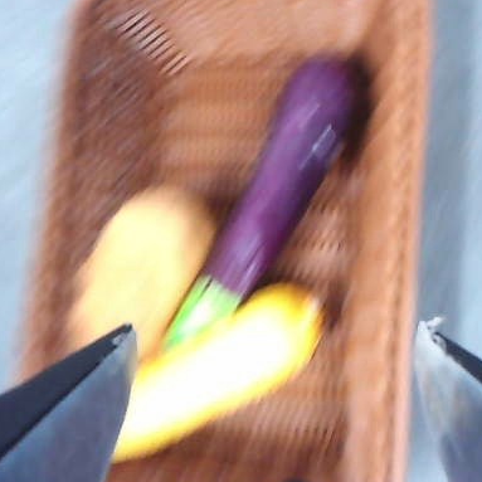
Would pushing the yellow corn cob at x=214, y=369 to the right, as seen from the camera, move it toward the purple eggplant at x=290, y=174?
Yes
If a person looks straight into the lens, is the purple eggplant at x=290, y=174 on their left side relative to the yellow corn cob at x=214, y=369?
Yes
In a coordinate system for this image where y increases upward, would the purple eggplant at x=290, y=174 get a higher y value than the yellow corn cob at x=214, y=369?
Yes
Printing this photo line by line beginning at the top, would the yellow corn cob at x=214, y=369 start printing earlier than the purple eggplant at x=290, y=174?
No
